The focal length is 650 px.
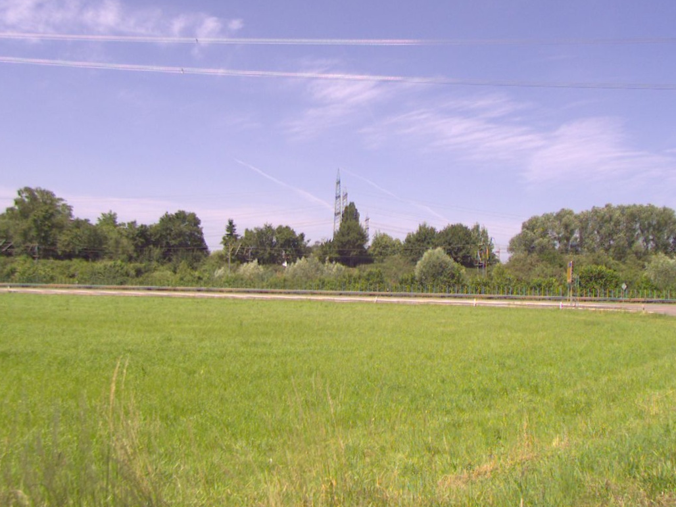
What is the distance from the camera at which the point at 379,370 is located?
61.4ft

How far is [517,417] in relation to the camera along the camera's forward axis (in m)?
12.7

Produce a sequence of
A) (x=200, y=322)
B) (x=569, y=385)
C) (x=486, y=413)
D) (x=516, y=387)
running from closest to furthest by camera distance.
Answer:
(x=486, y=413), (x=516, y=387), (x=569, y=385), (x=200, y=322)

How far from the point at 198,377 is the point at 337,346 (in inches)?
358

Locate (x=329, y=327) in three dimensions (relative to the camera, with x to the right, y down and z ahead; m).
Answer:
(-0.45, 3.99, 36.51)

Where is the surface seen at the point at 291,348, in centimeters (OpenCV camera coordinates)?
(-166, 326, 2322)

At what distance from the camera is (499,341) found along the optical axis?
102ft

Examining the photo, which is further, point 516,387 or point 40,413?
point 516,387

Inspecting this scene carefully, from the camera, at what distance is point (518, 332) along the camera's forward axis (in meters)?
34.7

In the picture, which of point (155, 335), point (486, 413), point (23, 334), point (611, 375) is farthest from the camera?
point (155, 335)

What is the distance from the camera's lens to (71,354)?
1992 cm

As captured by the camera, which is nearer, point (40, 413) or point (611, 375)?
point (40, 413)

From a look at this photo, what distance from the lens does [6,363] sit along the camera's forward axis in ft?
58.6

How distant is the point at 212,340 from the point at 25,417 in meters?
13.9

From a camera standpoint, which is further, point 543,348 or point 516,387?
point 543,348

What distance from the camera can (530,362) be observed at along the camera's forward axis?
2175 cm

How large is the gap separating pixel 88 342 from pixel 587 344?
21.2m

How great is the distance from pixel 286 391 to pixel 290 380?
3.71 ft

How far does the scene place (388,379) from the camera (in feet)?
57.0

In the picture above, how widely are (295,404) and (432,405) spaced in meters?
2.89

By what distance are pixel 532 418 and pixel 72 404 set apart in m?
9.18

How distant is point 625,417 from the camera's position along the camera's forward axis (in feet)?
41.8

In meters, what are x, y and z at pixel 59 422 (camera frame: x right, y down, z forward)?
(-4.76, 2.78, 11.04)
